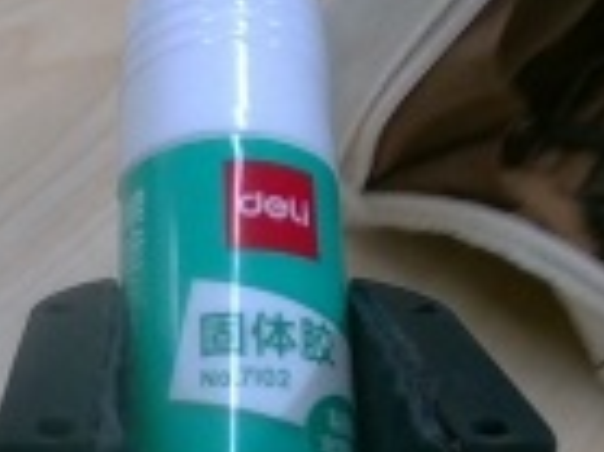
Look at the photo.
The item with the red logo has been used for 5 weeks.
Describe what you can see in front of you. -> A deli glue stick with a green label and a white top sits between your two dark gripper fingers. Behind it is a light wood-look surface, with a pale-rimmed, dark brown item that may be an open bag at the upper right.
Tell me how far into the scene the surface at column 76, row 375 sits, measured from the camera. -> 8.2 centimeters.
Where along the depth axis is the green glue stick at pixel column 232, row 432, counting from the camera? -> 8.9 centimeters.
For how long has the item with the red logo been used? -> 5 weeks
Camera-to-surface at column 241, row 241 range? -> 9.8 centimeters.
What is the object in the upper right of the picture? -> It looks like an open bag or pouch with a pale rim and a dark brown interior.
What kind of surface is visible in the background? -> A light wood-look surface
